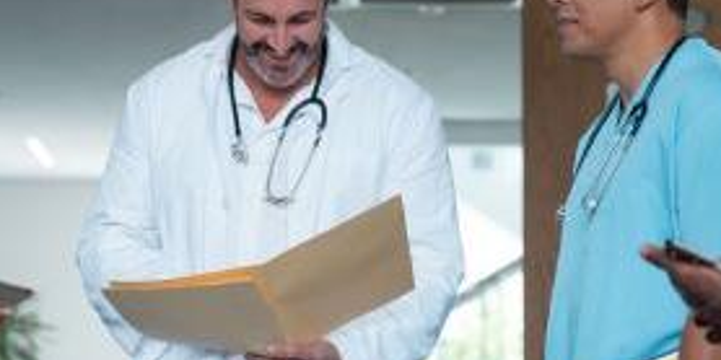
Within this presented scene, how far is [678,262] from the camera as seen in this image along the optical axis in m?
2.17

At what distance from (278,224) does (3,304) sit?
38 centimetres

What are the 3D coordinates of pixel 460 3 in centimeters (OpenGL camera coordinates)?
(33, 58, -785)

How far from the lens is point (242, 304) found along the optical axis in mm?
2797

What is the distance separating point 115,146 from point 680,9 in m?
0.81

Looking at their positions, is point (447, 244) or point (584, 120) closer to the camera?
point (447, 244)

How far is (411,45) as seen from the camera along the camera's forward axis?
353 inches

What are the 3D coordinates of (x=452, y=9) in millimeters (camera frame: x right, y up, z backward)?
(313, 582, -8051)

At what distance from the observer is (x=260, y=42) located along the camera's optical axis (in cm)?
318

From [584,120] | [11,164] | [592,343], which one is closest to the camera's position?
[592,343]

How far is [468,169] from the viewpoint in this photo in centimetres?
1143

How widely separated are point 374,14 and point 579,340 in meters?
5.51

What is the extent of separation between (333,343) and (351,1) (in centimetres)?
503

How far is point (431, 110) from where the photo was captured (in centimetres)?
329

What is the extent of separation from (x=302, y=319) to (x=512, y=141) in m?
8.59

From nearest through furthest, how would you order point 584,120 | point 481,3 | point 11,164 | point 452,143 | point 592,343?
point 592,343, point 584,120, point 481,3, point 452,143, point 11,164

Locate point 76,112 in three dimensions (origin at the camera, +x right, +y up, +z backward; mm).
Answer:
(-1342, 319, -11130)

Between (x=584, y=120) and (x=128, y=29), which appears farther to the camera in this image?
(x=128, y=29)

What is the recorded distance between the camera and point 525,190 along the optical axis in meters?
5.99

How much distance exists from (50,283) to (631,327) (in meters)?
12.0

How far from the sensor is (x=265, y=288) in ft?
9.04

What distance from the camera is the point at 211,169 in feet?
10.4

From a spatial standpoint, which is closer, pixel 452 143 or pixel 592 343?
pixel 592 343
